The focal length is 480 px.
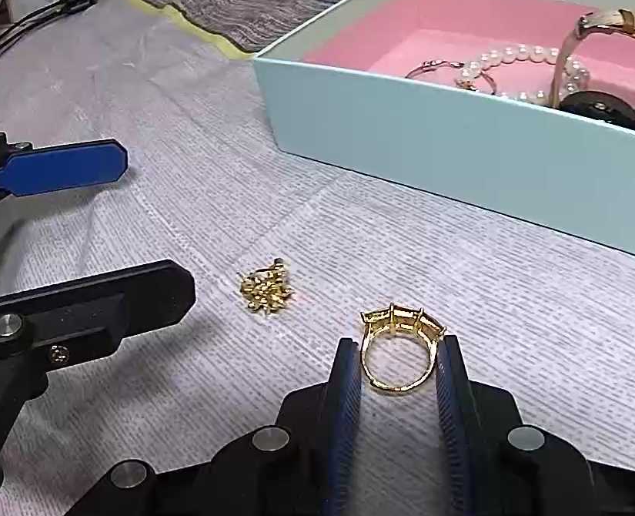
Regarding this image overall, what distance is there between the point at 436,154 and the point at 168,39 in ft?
0.84

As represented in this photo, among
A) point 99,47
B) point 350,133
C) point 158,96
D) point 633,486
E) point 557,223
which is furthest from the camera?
point 99,47

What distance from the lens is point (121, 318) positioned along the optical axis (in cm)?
10.5

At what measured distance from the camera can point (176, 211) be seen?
19.9 centimetres

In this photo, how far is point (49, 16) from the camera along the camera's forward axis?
1.367 ft

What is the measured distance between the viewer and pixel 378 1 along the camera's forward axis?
23.5cm

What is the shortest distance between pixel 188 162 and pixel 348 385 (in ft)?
0.50

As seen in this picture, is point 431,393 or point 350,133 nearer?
point 431,393

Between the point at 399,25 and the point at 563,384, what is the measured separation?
0.23 metres

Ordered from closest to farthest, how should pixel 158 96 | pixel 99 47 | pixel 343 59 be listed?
pixel 343 59, pixel 158 96, pixel 99 47

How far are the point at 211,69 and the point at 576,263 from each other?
24.4cm

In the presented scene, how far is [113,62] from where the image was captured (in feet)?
1.02

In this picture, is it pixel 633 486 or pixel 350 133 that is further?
pixel 350 133

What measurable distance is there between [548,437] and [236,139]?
196 mm

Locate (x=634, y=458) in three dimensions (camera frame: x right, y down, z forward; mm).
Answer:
(80, 55, 95)

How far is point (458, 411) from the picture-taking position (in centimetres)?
8.9

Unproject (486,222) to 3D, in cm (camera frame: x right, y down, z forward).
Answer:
(6.0, -1.2, 16.1)

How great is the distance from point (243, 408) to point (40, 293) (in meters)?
0.07

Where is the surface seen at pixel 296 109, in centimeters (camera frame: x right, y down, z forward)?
(-1.0, -6.1, 19.0)

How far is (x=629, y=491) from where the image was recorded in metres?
0.06

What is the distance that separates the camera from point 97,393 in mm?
146

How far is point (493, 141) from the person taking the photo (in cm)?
14.2

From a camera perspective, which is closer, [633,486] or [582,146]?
[633,486]
